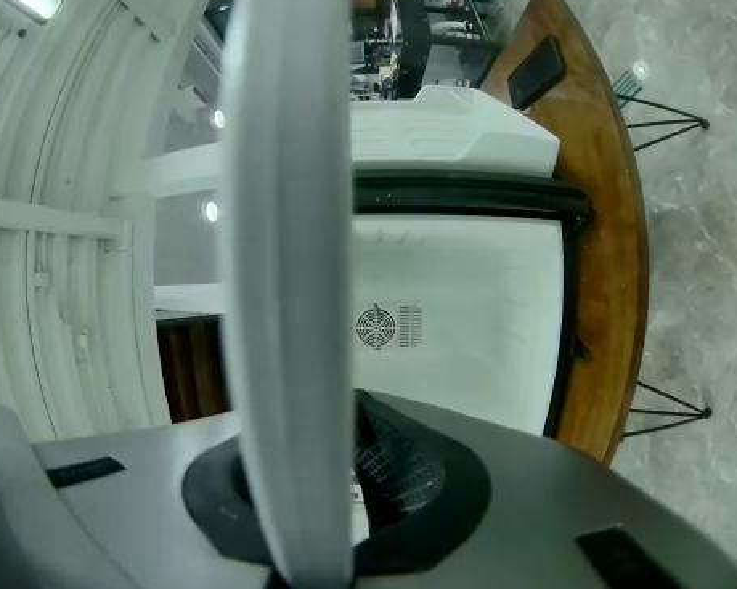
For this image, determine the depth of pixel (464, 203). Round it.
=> 0.27 m
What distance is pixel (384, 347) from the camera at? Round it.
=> 0.52 m
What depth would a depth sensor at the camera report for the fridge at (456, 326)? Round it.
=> 0.52 m
